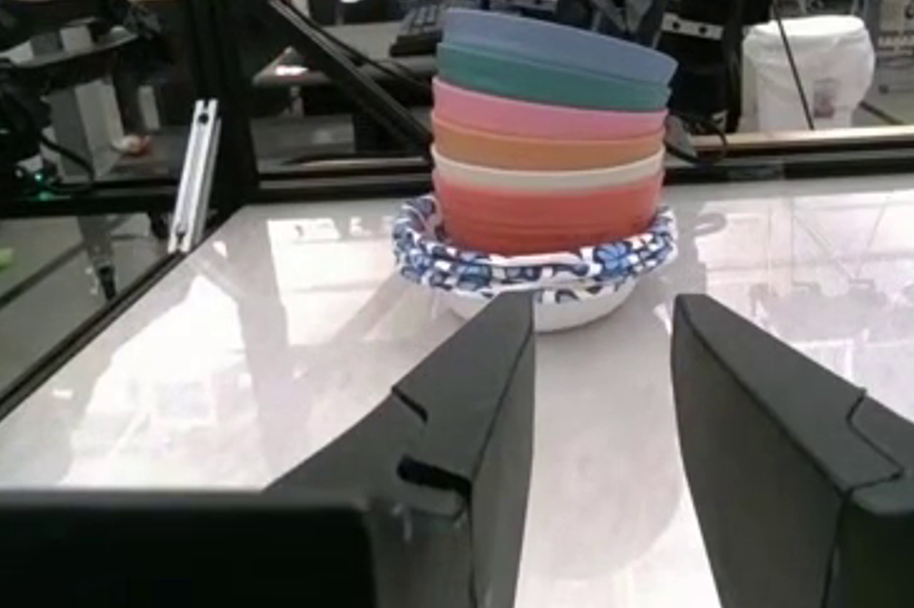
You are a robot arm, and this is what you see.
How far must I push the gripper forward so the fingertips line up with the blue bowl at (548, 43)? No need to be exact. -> Roughly 384mm ahead of the tips.
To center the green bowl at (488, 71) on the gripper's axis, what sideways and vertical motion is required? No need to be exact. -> It's 31mm left and 47mm down in the gripper's frame.
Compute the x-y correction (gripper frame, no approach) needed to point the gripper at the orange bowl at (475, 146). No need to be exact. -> Go 39mm left and 94mm down.
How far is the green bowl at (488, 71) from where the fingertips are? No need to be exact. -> Something like 387mm.
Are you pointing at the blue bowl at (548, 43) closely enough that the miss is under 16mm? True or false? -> false
